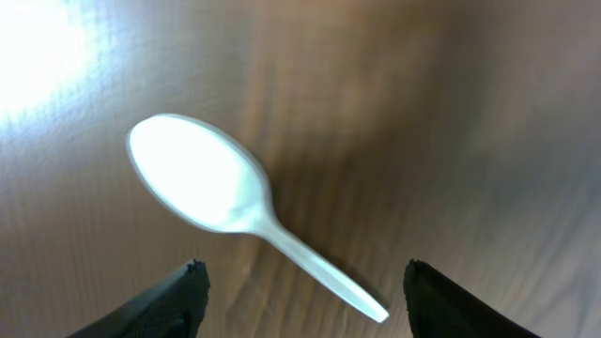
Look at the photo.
How far forward, along the gripper's axis, is the spoon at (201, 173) from the tips of the jaws, in m?
0.044
Lining up with the spoon — what's the left/right and up/down move for the gripper, in m? Positive means left and up.
0.042, 0.014
